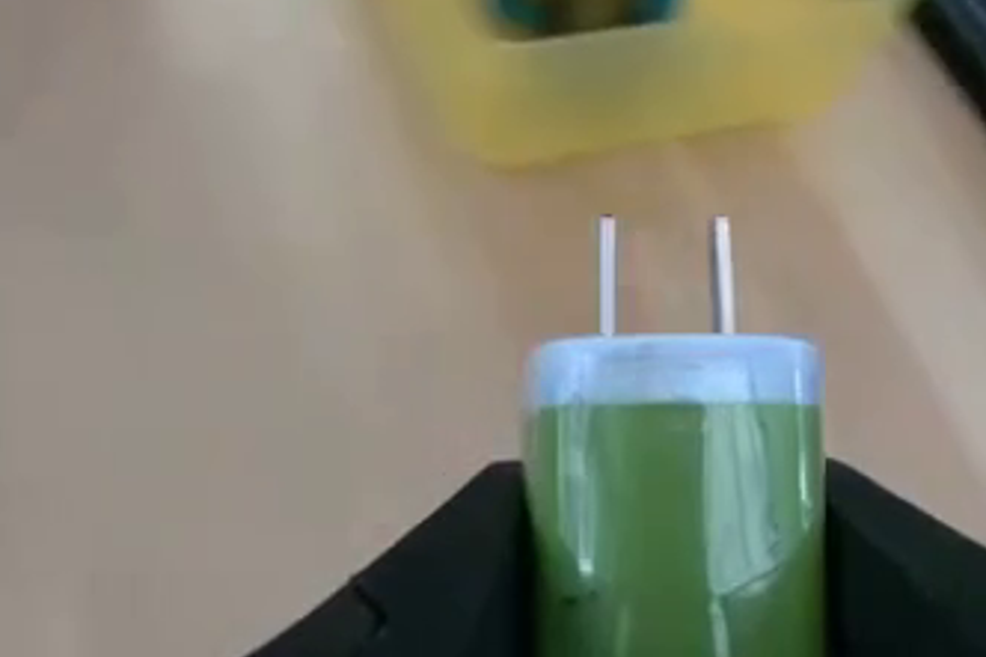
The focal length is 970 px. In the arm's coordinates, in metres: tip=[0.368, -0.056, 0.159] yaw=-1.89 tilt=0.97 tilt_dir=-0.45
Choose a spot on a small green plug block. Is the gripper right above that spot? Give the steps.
Small green plug block: pixel (675, 539)
Spot straight below the gripper: (677, 507)
Offset right in the image ≈ -0.006 m
Offset up in the image ≈ -0.011 m
Image right, in the arm's axes = (cos(yaw), sin(yaw)) = (cos(-1.89), sin(-1.89)) = (-0.314, -0.949)
Image up, in the arm's axes = (-sin(yaw), cos(yaw)) = (0.949, -0.314)
Move = offset right × image right + offset up × image up = -0.006 × (-0.314, -0.949) + (-0.011) × (0.949, -0.314) = (-0.009, 0.009) m
Goal = tip + move = (0.368, -0.056) + (-0.009, 0.009) = (0.359, -0.047) m
Distance to move = √((-0.009)² + 0.009²) = 0.013 m
Lined up (within 0.02 m)? 0.013 < 0.02, so yes
